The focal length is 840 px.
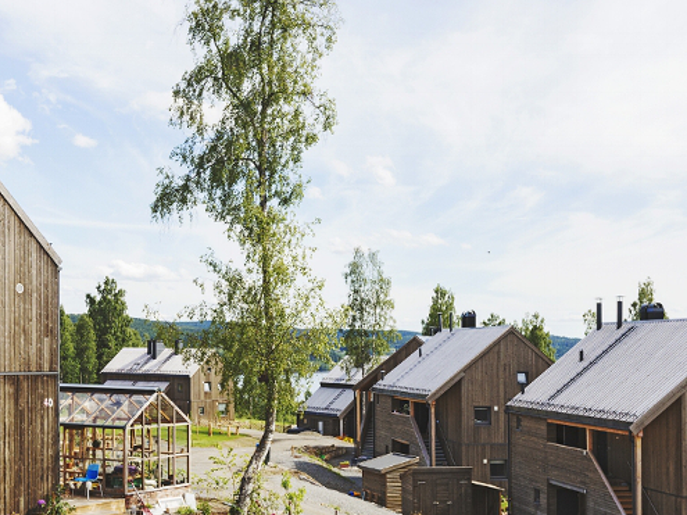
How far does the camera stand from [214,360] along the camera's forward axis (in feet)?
74.6

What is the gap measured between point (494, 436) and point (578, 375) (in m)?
9.23

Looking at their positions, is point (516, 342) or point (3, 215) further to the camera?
point (516, 342)

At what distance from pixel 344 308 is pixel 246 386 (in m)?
3.32

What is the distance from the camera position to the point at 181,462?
43342 millimetres

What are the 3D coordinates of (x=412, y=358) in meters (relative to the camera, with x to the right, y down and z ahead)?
(4.13, 6.01, 49.34)

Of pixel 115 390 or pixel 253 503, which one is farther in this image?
pixel 115 390

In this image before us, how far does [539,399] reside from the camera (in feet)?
107

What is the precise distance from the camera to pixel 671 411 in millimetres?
25667

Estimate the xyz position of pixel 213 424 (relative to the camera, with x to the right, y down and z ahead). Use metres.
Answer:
(-10.86, 13.92, 70.14)

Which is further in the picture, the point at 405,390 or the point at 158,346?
the point at 158,346

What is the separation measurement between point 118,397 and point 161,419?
5.34ft

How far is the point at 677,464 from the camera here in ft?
82.4

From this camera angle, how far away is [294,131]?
22.6 metres

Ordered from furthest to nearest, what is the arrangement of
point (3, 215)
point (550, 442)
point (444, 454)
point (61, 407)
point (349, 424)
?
1. point (349, 424)
2. point (444, 454)
3. point (550, 442)
4. point (61, 407)
5. point (3, 215)

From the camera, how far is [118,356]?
7554cm

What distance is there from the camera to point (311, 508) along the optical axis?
30.4 m

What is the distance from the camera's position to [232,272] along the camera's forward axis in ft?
72.4

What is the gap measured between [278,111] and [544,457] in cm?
1717

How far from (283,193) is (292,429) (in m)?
49.5

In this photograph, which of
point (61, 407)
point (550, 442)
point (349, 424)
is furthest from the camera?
point (349, 424)

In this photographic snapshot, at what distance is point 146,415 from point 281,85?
35.9 ft

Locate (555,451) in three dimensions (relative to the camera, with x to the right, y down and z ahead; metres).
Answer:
(7.85, 7.18, 30.37)
